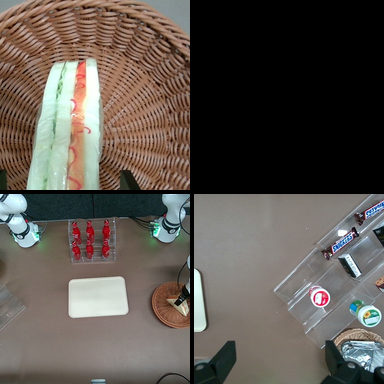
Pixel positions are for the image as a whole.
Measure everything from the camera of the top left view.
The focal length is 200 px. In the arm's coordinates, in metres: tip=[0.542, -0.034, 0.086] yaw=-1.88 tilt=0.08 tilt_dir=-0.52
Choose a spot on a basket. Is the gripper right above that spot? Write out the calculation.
Basket: at (160, 87)
Going straight down, the gripper lands at: (65, 173)
Offset right in the picture ≈ 0.108 m
Offset up in the picture ≈ 0.070 m
Picture right, in the arm's axes = (cos(yaw), sin(yaw)) = (cos(-1.88), sin(-1.88)) = (-0.304, -0.953)
Picture up, in the arm's axes = (-sin(yaw), cos(yaw)) = (0.953, -0.304)
Move = offset right × picture right + offset up × picture up = 0.108 × (-0.304, -0.953) + 0.070 × (0.953, -0.304) = (0.034, -0.124) m
New position = tip + move = (0.542, -0.034) + (0.034, -0.124) = (0.576, -0.158) m
Distance to move = √(0.034² + (-0.124)²) = 0.129 m
Lined up (within 0.02 m)? 0.129 ≥ 0.02, so no
